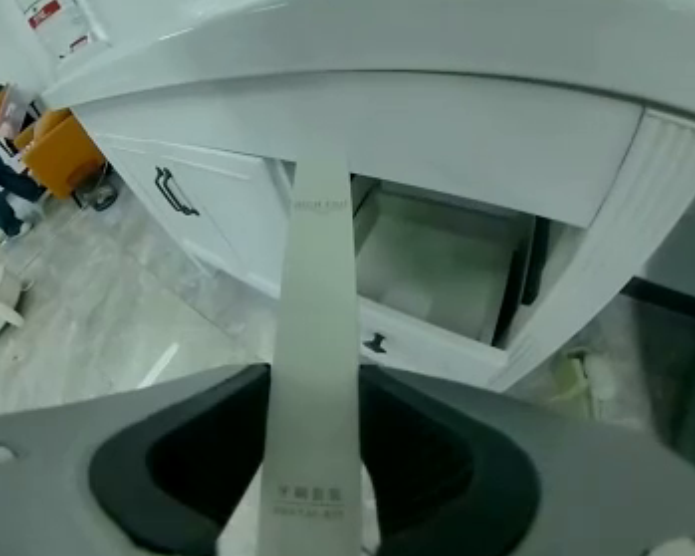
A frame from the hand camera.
Check whether the distance from the camera to the spot at (413, 46) exceeds 84 mm. Yes.
What's the distance to the box at pixel (319, 305) from the camera position? It's about 123 mm away.
I need the actual distance from the drawer at pixel (443, 268) to the spot at (222, 156), not the on-screen one. roughly 370 mm
